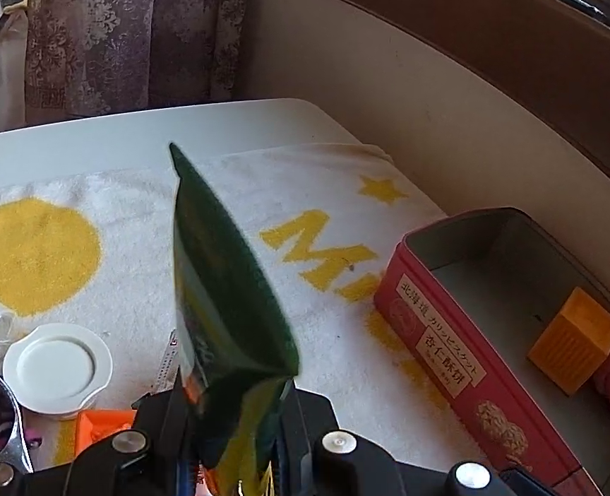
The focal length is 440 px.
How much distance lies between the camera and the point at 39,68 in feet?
2.181

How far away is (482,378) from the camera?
245 mm

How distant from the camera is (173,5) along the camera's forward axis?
696mm

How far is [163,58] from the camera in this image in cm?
75.7

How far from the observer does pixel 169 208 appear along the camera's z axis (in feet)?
1.200

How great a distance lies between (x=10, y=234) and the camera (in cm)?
30.1

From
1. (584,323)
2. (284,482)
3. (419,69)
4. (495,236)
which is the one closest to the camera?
(284,482)

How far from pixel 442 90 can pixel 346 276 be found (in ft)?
0.897

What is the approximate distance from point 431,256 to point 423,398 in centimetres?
12.5

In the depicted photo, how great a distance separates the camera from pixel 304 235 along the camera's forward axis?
1.228 ft

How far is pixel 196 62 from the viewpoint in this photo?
817mm

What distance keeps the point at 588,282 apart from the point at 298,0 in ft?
2.071

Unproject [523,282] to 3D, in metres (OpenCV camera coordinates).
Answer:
(0.216, 0.034, 0.386)

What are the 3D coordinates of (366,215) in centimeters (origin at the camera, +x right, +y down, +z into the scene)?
(5.9, -3.0, 41.5)

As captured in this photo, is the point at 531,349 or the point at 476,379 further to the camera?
the point at 531,349

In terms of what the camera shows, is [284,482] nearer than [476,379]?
Yes

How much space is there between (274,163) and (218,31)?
54.1cm

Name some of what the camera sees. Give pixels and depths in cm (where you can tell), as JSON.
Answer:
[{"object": "pink tin", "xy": [442, 356], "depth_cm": 27.3}, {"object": "green tube", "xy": [221, 306]}, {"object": "orange block", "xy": [571, 338], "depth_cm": 27.9}, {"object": "white lid", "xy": [56, 368], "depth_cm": 21.2}]
